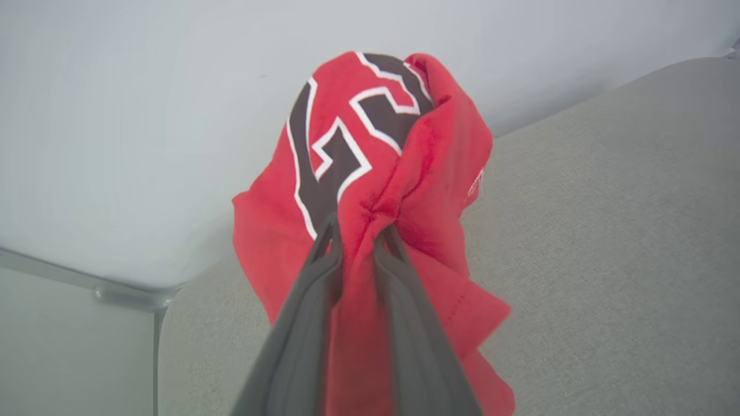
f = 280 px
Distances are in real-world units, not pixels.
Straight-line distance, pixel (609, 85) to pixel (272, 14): 821mm.
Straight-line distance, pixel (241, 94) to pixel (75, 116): 200mm.
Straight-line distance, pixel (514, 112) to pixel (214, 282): 688mm.
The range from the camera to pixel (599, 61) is 612mm.
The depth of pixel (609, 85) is 699mm.
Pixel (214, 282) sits 412mm from the camera.
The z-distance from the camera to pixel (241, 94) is 390mm.
